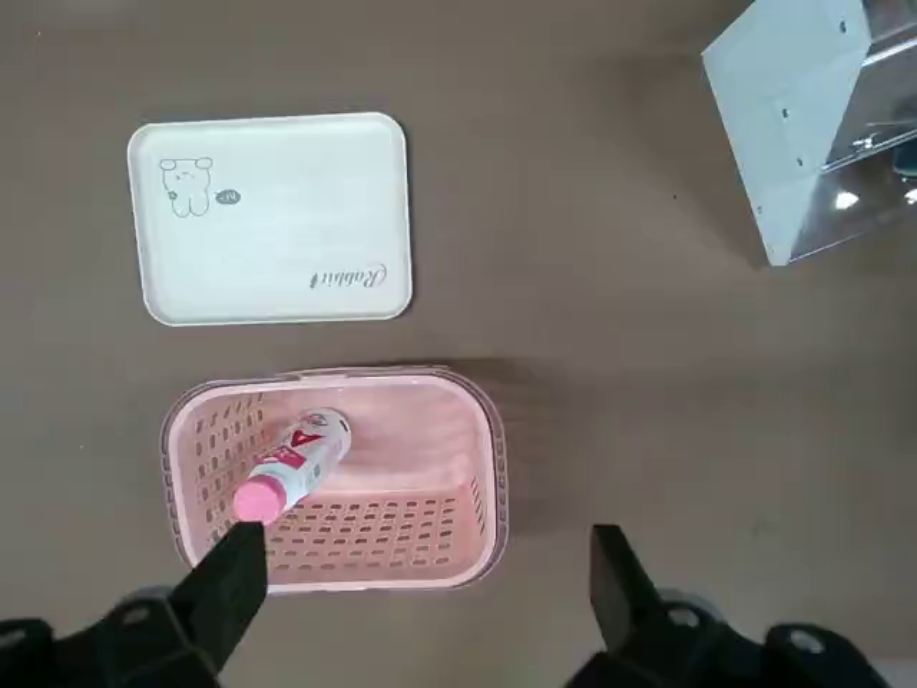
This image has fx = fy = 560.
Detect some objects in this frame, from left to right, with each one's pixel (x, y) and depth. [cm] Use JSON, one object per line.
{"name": "white plastic lid", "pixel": [304, 218], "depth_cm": 61.4}
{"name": "white bottle", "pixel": [311, 449], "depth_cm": 53.3}
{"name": "pink plastic basket", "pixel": [419, 498], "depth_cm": 63.8}
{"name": "clear acrylic box", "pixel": [817, 99], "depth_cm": 43.0}

